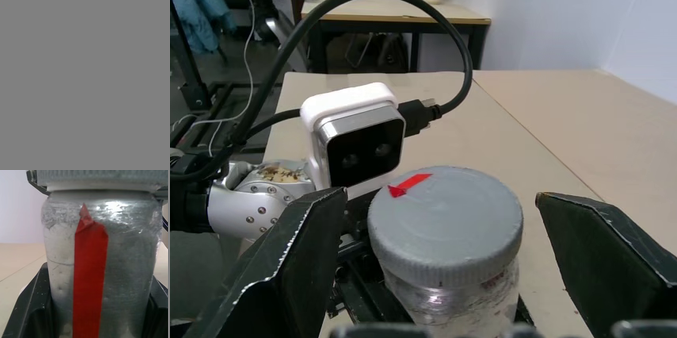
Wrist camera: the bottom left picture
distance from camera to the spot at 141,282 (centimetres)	5.9
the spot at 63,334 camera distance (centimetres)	6.4
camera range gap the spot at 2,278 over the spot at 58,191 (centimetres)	31.5
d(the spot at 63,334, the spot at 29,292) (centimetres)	2.2
